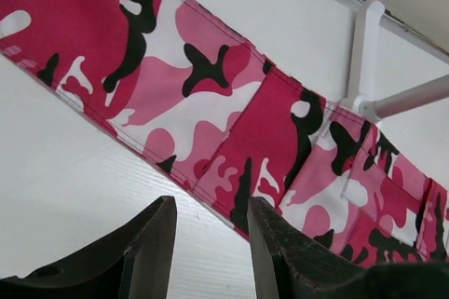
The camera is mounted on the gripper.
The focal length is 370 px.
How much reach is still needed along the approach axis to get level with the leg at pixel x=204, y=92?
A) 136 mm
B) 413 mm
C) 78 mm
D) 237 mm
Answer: D
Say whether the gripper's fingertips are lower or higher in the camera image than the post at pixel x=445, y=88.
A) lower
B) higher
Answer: A
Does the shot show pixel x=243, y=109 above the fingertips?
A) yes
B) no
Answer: A
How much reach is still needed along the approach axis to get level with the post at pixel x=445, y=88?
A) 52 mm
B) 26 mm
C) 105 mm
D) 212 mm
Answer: D
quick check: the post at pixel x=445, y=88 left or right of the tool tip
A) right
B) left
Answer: A
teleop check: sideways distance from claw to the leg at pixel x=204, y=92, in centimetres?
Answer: Left 1.6 cm
